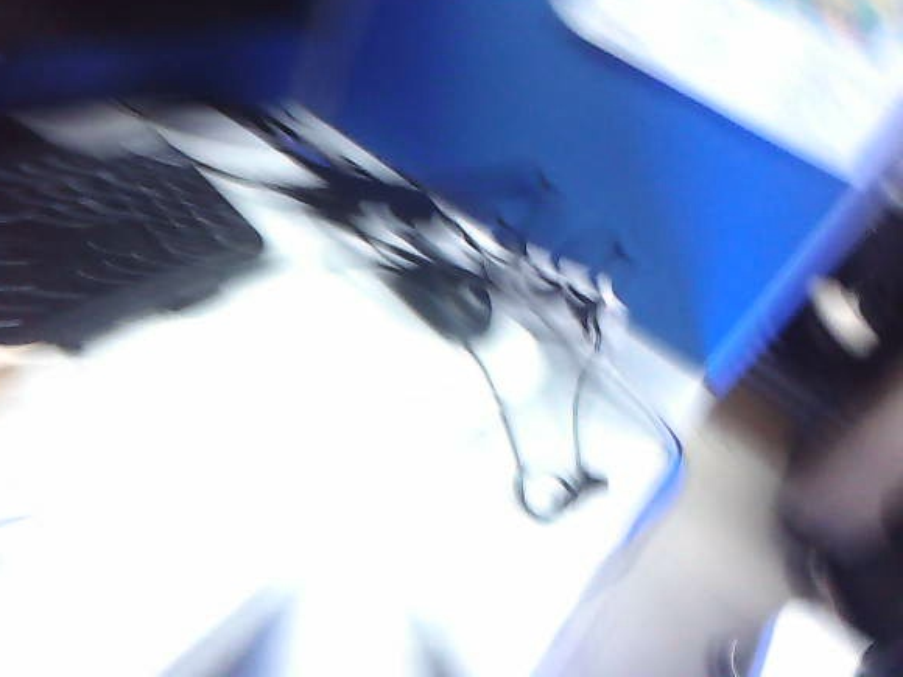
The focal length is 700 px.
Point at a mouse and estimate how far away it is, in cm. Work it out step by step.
Location: (447, 296)
Endpoints: (417, 264), (485, 333)
Size in the image = √((485 − 417)² + (333 − 264)²) = 97 px
Physical size ≈ 7.7 cm
Depth = focal length × physical size / size in the image = 700 × 7.7 / 97 = 55.6 cm
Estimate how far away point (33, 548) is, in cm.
33.4
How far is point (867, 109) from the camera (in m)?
0.562
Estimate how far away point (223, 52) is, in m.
0.768
